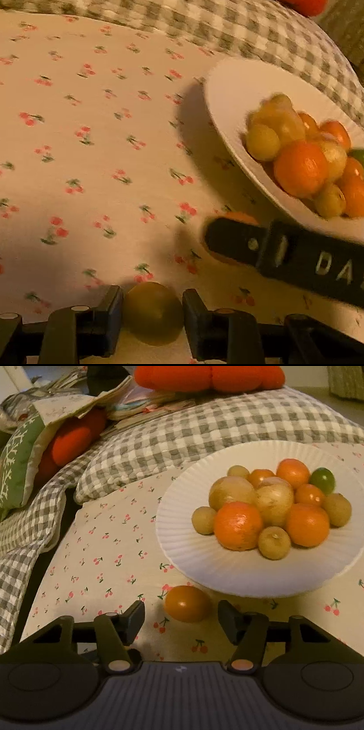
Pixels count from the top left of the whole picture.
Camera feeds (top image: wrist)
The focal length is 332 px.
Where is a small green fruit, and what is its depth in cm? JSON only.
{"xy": [153, 312], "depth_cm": 14.2}
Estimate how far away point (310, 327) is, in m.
0.086
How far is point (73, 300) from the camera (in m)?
0.162
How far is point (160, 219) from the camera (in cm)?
20.5
